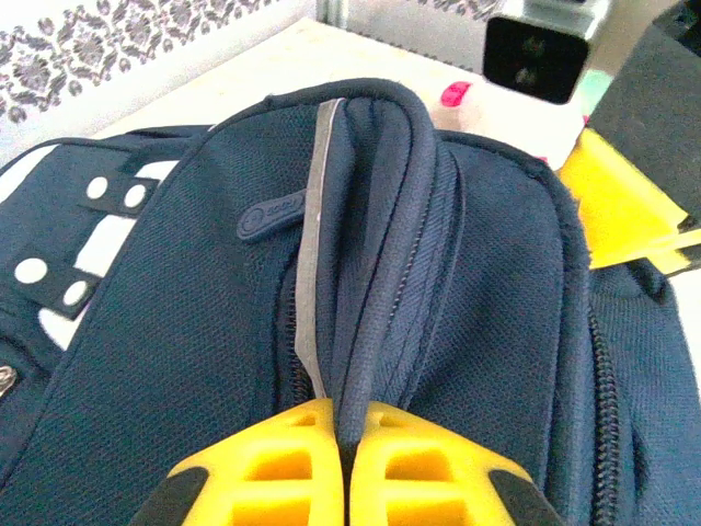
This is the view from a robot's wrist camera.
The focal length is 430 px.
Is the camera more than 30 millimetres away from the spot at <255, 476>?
Yes

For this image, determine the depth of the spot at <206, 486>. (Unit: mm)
59 millimetres

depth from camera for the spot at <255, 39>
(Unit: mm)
592 millimetres

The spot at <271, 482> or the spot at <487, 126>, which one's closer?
The spot at <271, 482>

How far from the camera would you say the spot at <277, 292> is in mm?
138 millimetres

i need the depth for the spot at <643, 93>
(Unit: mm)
108 millimetres

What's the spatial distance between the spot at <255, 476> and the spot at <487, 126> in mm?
394 millimetres

